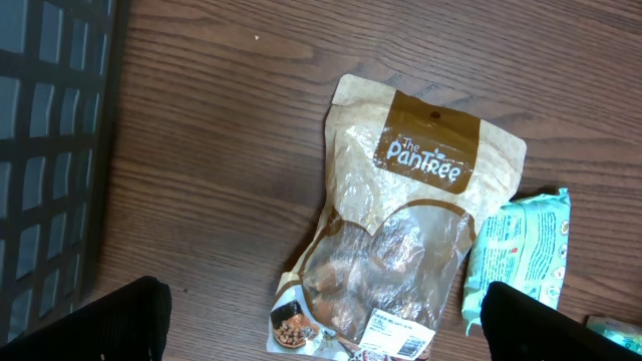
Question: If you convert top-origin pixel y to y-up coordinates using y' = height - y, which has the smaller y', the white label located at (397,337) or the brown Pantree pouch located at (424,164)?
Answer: the white label

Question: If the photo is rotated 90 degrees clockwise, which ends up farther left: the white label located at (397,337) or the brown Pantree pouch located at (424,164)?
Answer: the white label

